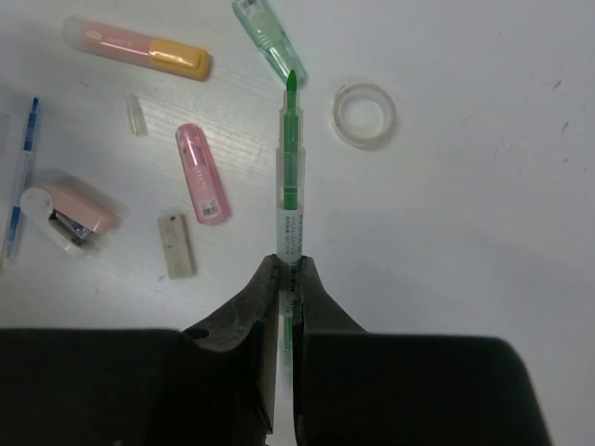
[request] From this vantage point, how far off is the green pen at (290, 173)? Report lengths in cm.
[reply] roughly 12.8 centimeters
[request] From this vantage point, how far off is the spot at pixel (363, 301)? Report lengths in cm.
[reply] roughly 33.2 centimeters
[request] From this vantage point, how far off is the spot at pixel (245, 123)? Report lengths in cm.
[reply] roughly 31.7 centimeters
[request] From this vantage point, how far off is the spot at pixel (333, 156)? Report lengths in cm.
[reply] roughly 32.1 centimeters
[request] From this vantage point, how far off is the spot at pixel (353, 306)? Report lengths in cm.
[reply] roughly 33.2 centimeters
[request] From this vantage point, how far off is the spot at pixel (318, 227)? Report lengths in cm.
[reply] roughly 32.6 centimeters
